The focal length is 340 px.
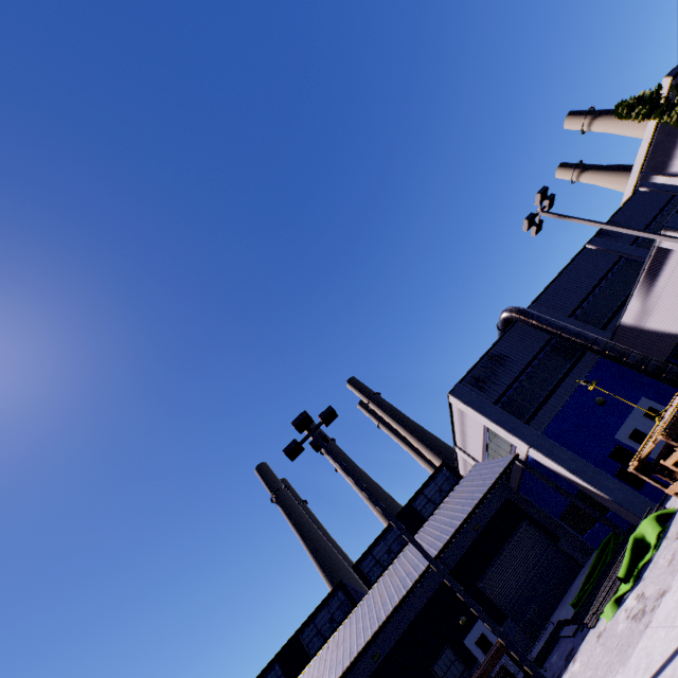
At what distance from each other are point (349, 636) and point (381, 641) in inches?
127

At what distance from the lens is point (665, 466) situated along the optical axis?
37.3 ft

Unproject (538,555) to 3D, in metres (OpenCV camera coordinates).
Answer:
(12.17, 13.20, 20.66)

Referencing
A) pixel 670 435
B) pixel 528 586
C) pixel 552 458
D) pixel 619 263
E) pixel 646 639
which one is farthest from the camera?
pixel 619 263

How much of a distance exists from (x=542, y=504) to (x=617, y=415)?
807cm

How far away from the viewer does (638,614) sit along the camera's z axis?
30.7ft

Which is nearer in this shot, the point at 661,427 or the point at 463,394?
the point at 661,427

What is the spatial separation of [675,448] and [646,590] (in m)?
4.30

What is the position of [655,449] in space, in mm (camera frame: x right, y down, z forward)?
(14983, 5245, 16062)

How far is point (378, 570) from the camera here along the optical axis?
2505 centimetres

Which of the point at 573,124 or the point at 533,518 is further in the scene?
the point at 573,124

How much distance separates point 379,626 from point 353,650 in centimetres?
198

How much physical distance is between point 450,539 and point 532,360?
11299 mm

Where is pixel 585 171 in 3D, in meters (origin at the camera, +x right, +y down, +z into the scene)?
(38.76, -26.42, 53.34)

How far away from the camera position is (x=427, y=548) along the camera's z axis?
18.9m

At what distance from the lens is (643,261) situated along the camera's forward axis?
22797 mm

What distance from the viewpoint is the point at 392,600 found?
56.1 feet

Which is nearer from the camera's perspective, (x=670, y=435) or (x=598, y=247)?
(x=670, y=435)

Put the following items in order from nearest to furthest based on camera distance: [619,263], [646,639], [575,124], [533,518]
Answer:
[646,639]
[533,518]
[619,263]
[575,124]

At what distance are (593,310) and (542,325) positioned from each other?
404 cm

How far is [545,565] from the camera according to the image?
20297 millimetres

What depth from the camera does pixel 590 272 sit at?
924 inches

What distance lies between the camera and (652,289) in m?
16.0
